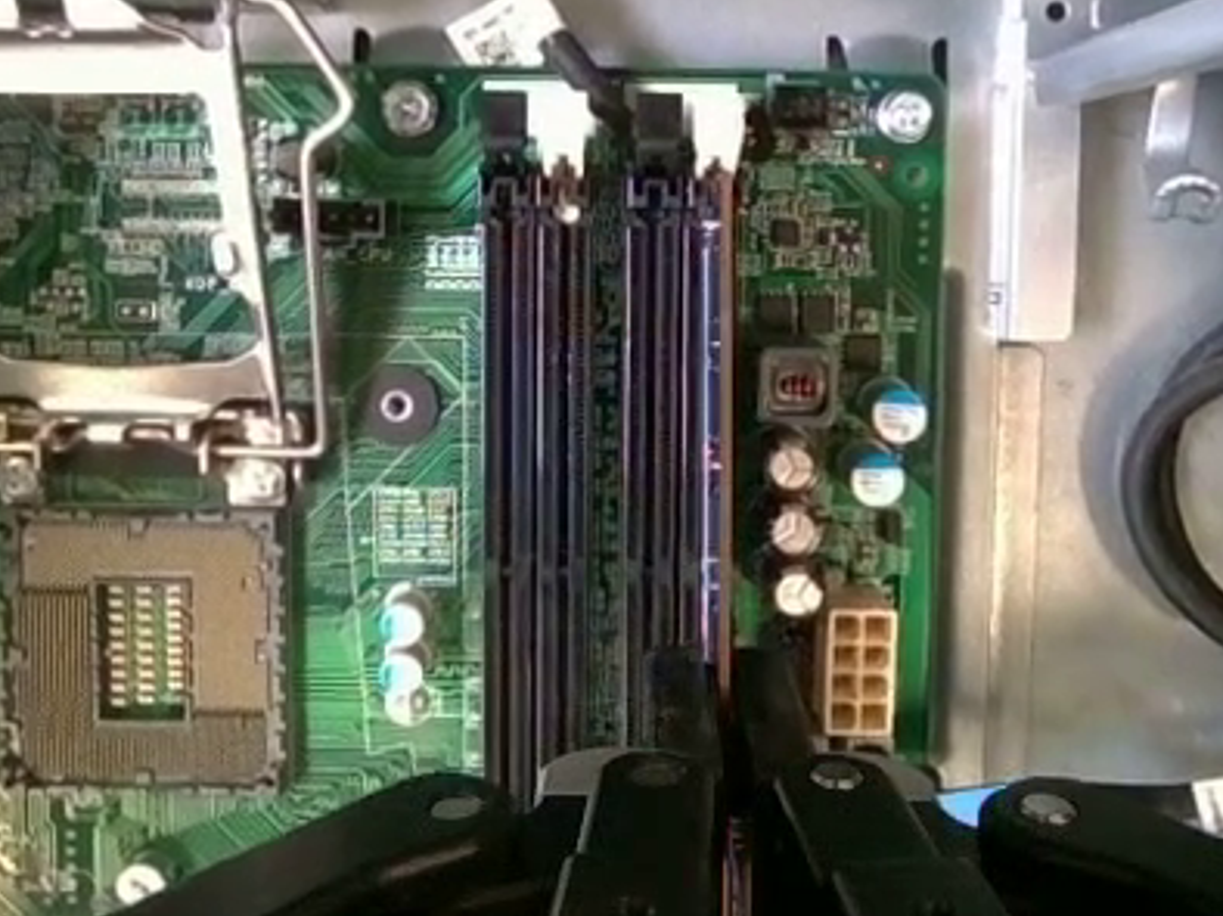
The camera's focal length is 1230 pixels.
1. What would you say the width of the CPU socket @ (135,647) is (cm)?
Around 4.0 centimetres.
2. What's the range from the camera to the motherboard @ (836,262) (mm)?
Around 181 millimetres.
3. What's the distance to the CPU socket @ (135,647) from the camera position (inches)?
Around 7.1 inches.
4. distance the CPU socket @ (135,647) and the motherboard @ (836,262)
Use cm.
Around 11.9 centimetres.
